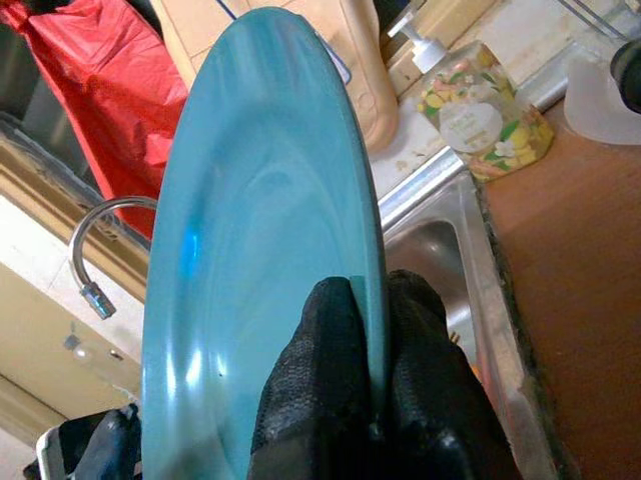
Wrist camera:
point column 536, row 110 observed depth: 39 centimeters
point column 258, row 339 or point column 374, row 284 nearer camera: point column 374, row 284
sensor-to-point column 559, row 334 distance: 23 centimeters
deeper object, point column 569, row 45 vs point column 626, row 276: point column 569, row 45
